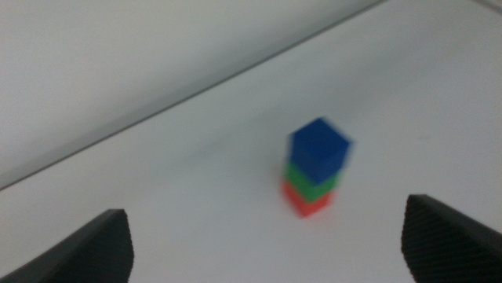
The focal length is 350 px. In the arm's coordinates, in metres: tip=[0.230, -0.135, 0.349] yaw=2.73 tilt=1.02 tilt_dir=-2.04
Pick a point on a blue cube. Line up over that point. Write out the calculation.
Blue cube: at (319, 145)
Going straight down, the gripper lands: below the picture
Gap right in the picture: about 0.089 m
Gap up in the picture: about 0.193 m
Picture right, in the arm's axes = (cos(yaw), sin(yaw)) = (cos(2.73), sin(2.73)) = (-0.916, 0.400)
Picture up, in the arm's axes = (-sin(yaw), cos(yaw)) = (-0.400, -0.916)
Move = gap right * picture right + gap up * picture up = 0.089 * (-0.916, 0.400) + 0.193 * (-0.400, -0.916) = (-0.159, -0.141) m
Goal = tip + move = (0.230, -0.135) + (-0.159, -0.141) = (0.071, -0.276) m
Length of the move = sqrt((-0.159)^2 + (-0.141)^2) = 0.213 m
Lined up before moving (within 0.02 m)? 0.213 >= 0.02, so no
